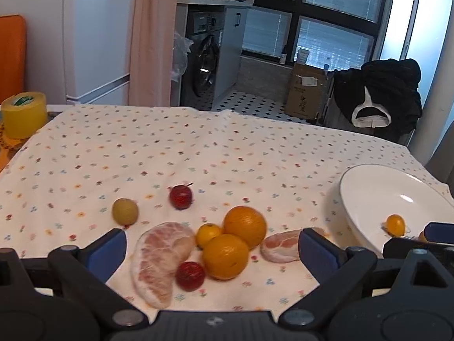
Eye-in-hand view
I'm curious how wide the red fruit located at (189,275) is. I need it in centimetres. 2.4 centimetres
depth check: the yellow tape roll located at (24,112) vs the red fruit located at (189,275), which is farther the yellow tape roll
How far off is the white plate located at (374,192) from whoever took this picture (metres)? 0.354 metres
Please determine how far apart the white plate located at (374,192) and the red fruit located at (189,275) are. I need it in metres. 0.276 metres
